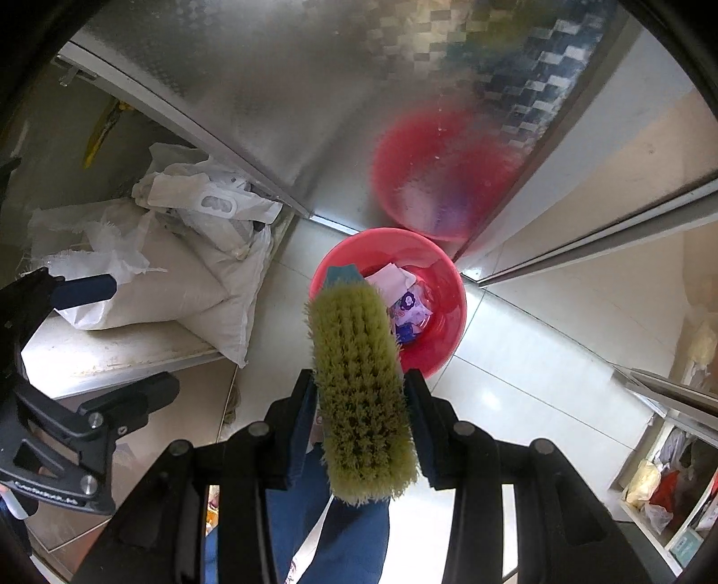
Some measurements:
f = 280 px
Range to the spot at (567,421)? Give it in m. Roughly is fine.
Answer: 0.51 meters
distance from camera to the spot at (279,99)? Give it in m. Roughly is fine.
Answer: 0.14 meters
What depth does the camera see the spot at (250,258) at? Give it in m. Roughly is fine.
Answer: 0.49 meters
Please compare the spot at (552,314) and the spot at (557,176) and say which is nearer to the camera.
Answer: the spot at (557,176)
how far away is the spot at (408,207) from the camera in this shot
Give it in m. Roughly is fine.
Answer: 0.27 meters
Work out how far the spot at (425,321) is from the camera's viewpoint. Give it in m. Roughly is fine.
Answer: 0.52 meters
